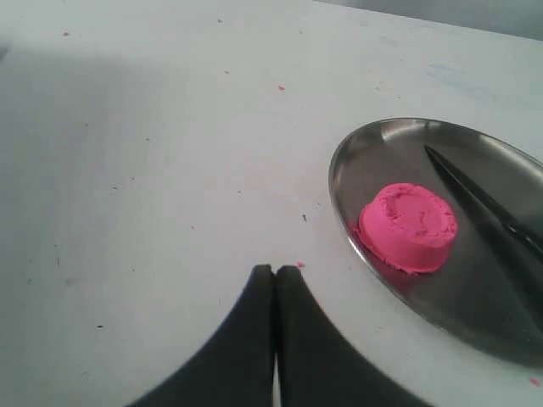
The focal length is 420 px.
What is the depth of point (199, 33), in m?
0.52
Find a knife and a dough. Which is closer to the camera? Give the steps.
Knife: at (484, 203), depth: about 38.5 cm
Dough: at (408, 228), depth: about 30.1 cm
Compare the depths: 30.1 < 38.5
Answer: dough
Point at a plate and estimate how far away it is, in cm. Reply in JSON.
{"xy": [348, 161], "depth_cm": 38.4}
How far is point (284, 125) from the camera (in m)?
0.41
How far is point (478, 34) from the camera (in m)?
0.73
